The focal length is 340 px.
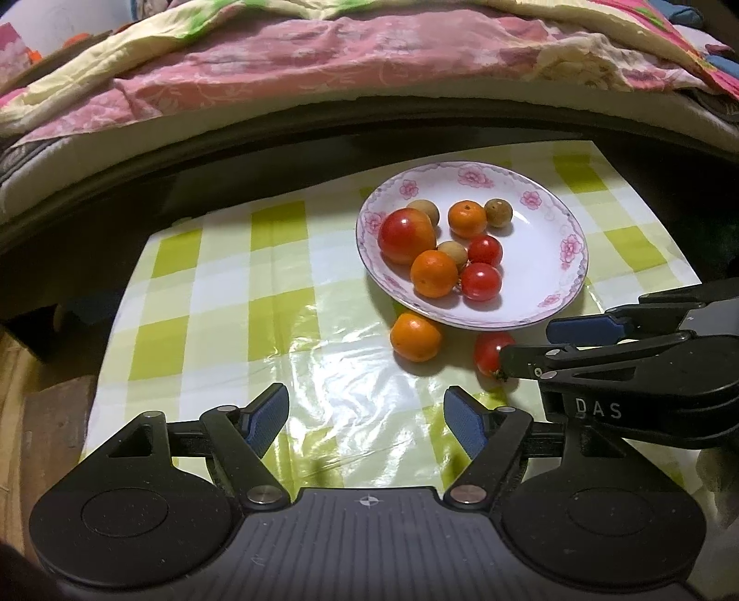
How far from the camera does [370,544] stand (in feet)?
0.158

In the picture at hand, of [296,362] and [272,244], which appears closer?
[296,362]

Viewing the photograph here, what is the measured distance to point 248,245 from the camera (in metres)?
0.307

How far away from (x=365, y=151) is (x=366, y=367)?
221 millimetres

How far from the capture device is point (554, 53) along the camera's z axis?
22.6cm

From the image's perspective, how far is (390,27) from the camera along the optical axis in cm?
24.0

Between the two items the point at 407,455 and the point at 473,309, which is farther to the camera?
the point at 473,309

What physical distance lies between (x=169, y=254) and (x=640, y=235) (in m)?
0.492

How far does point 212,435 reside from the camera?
0.082m

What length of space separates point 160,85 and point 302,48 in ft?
0.457

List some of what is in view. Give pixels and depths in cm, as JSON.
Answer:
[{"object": "loose red tomato", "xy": [491, 352], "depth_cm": 20.3}]

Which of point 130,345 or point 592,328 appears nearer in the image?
point 592,328

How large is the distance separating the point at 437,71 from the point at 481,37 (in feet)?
0.228

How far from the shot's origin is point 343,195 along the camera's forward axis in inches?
13.02

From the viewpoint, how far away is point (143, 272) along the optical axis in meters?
0.303

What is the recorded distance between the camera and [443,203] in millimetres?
302

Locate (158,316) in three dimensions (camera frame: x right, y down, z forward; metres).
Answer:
(-0.187, 0.004, 0.267)

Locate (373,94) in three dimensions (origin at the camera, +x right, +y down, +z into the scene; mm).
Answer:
(5, -207, 281)
